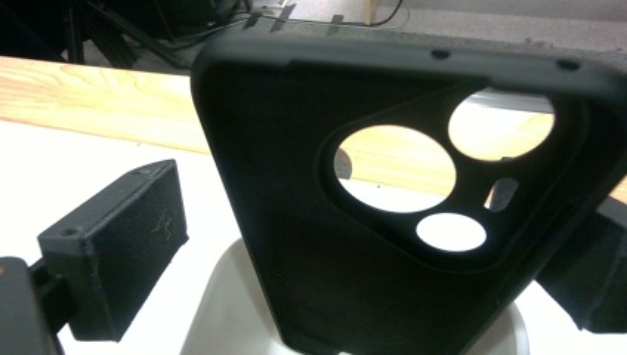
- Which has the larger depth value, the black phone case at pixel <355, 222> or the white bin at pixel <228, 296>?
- The white bin.
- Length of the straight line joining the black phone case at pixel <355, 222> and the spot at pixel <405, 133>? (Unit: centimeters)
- 20.0 centimeters.
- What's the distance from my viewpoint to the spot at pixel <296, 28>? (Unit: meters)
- 1.393 meters.
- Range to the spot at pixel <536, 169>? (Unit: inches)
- 2.6 inches.
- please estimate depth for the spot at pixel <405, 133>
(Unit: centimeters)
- 26.7 centimeters.
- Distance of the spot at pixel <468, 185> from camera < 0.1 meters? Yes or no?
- Yes.
